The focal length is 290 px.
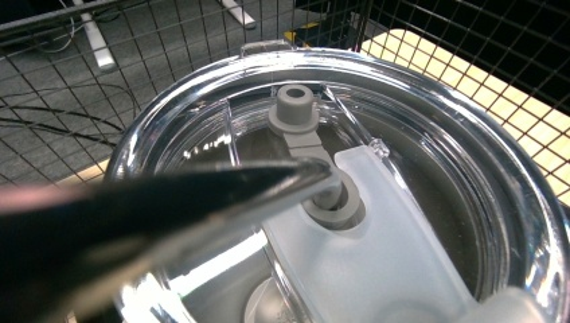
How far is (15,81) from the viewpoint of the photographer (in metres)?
1.28

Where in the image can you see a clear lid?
[403, 222]

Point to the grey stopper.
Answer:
(293, 106)

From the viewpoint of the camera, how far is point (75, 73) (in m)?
1.35

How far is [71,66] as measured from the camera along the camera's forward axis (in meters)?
1.38

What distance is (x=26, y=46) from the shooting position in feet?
4.58
